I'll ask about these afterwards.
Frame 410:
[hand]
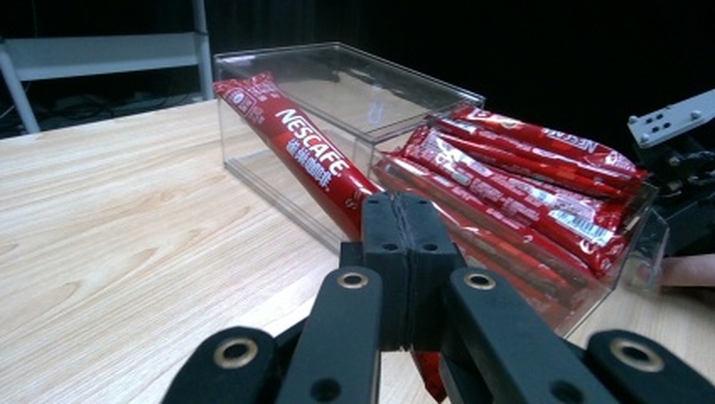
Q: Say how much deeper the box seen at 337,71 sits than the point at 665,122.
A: The front-to-back separation from the point at 665,122 back to the box seen at 337,71 is 112 mm.
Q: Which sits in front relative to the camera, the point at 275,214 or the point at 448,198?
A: Of the point at 275,214 and the point at 448,198, nearest the camera position is the point at 448,198.
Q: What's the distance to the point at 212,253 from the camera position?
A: The camera sees the point at 212,253 at a depth of 280 mm.
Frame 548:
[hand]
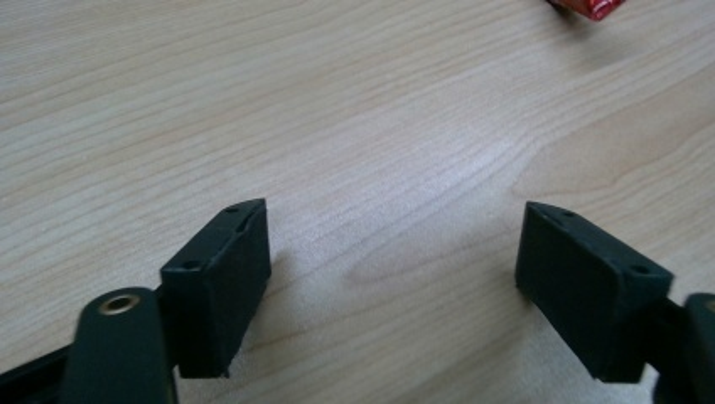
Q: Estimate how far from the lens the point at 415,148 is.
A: From the viewpoint of this photo, the point at 415,148 is 126 mm away.
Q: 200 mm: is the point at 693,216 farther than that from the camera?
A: no
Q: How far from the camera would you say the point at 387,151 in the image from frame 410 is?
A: Along the camera's viewing axis, the point at 387,151 in the image from frame 410 is 239 mm out.
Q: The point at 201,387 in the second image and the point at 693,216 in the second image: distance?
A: As the crow flies, the point at 201,387 in the second image to the point at 693,216 in the second image is 151 mm.
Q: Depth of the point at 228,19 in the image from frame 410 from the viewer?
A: From the lens, the point at 228,19 in the image from frame 410 is about 1942 mm away.
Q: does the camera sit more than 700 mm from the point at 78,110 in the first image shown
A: yes
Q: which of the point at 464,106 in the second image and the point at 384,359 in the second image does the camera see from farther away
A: Of the pair the point at 464,106 in the second image and the point at 384,359 in the second image, the one farther out is the point at 464,106 in the second image.
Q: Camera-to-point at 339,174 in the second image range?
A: The distance between the lens and the point at 339,174 in the second image is 121 mm.
